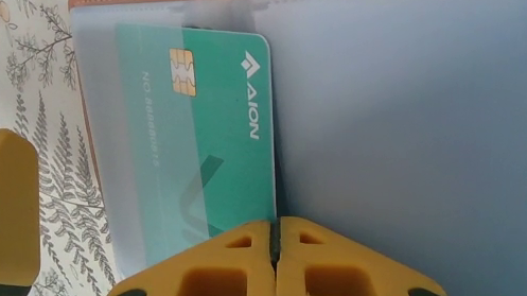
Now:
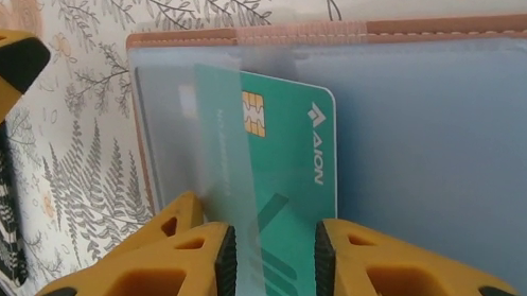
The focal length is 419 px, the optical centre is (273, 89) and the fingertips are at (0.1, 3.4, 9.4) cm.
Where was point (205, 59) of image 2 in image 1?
[141, 18]
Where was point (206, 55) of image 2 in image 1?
[145, 13]
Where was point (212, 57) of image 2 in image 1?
[152, 15]
